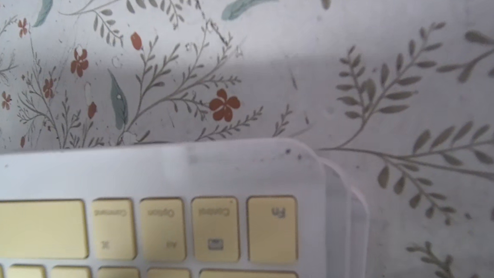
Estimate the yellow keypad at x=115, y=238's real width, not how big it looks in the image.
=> 1.4 centimetres
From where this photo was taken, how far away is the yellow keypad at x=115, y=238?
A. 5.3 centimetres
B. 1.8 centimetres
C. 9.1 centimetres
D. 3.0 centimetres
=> C. 9.1 centimetres
